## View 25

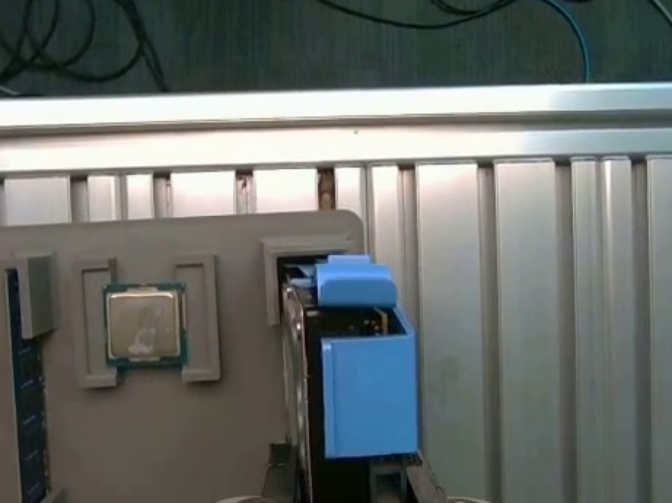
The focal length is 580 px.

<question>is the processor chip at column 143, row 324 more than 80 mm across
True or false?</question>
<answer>false</answer>
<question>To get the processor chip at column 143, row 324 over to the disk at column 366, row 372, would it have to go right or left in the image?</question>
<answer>right</answer>
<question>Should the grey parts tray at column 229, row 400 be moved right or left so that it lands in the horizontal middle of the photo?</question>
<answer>right</answer>
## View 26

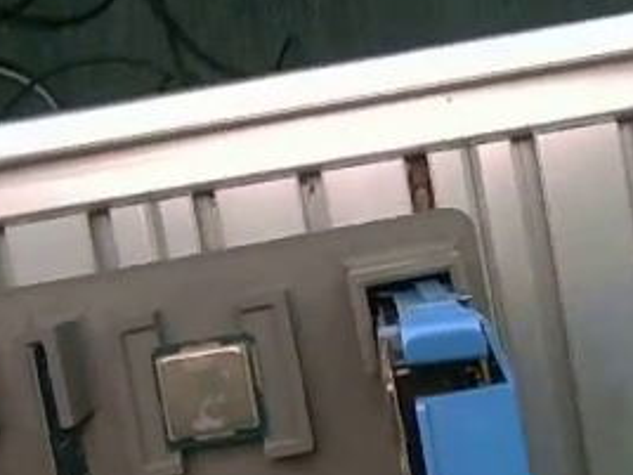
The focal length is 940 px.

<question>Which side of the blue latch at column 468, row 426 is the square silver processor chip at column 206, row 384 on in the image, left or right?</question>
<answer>left</answer>
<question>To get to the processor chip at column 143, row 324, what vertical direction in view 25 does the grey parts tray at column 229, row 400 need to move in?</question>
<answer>up</answer>
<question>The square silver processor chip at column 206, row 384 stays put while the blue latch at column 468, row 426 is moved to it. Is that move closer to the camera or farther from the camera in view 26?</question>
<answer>farther</answer>
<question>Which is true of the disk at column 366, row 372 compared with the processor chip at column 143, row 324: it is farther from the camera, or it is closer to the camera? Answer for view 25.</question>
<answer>closer</answer>
